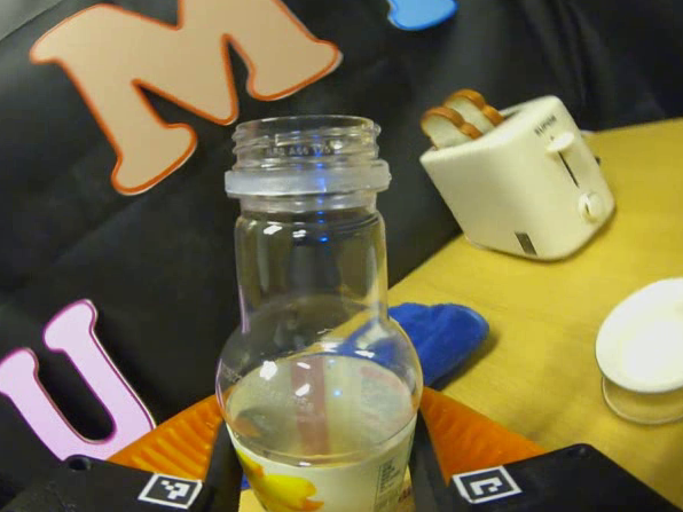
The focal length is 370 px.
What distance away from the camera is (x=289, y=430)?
81mm

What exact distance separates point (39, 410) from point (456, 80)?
0.844m

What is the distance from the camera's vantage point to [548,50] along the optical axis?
0.497m

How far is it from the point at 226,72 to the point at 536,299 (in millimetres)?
462

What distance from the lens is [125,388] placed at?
38.5 cm

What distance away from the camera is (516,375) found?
238mm

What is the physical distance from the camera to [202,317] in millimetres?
455

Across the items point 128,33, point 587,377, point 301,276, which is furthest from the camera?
point 128,33

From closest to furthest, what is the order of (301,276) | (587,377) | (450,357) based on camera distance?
(301,276) < (587,377) < (450,357)

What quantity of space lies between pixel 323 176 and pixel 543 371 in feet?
0.785

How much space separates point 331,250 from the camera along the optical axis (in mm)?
79

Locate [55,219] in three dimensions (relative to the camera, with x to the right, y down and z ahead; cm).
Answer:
(-36.3, -4.4, 36.3)

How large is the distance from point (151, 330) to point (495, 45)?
2.417 feet

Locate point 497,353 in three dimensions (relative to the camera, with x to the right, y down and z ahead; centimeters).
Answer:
(12.9, 9.3, 27.4)

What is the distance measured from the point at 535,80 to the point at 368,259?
0.665m

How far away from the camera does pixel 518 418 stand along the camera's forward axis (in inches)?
7.77

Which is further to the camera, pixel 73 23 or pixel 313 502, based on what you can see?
pixel 73 23

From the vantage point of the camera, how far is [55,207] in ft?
1.182

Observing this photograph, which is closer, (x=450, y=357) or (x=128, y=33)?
(x=450, y=357)

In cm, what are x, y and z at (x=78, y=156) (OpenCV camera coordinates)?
(-32.9, -13.5, 35.8)

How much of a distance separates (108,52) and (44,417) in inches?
22.60

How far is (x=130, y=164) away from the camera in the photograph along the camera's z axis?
0.383 m

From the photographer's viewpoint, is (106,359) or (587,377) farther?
(106,359)
